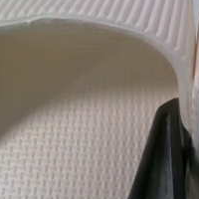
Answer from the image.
1. What's the 3D distance the point at [133, 65] to the point at [79, 63]?
About 3.6cm.
2. At what distance from the camera does the point at [22, 94] appear?
About 22.4cm.
3. Depth to the point at [133, 65], please.
About 21.0cm.
4. How far is the point at [59, 104] from the point at [139, 109]?
About 5.3cm.
